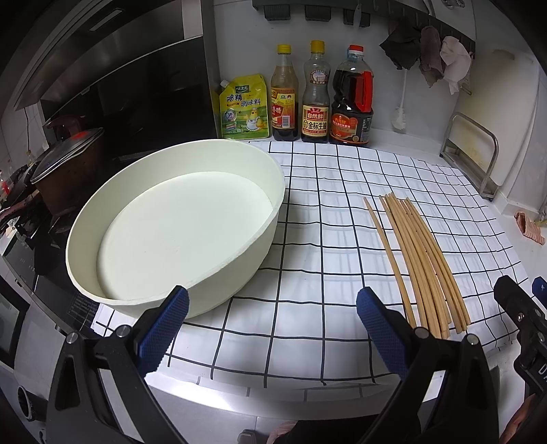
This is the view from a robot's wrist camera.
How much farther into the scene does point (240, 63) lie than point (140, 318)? 0.33 m
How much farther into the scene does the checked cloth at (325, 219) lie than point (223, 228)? 0.04 m
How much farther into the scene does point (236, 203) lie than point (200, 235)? 0.04 m
